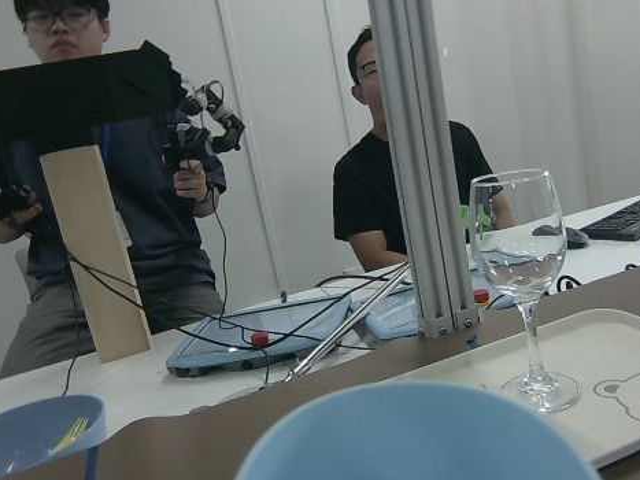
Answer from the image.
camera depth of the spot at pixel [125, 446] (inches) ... 25
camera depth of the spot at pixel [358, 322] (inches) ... 41
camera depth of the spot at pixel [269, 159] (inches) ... 101
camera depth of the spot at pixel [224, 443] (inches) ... 23
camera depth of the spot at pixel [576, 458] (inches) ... 7
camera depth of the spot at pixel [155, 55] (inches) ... 46
